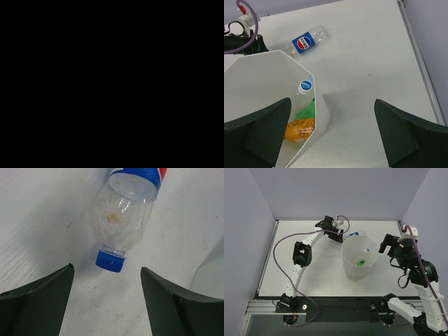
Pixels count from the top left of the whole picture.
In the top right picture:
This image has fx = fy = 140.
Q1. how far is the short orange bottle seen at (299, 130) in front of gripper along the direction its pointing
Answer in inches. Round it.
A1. 2in.

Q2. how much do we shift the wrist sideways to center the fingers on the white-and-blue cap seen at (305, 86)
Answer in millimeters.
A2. 65mm left.

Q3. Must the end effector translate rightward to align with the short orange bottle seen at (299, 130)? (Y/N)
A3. N.

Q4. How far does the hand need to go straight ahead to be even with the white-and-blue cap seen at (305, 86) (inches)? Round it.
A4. 5in.

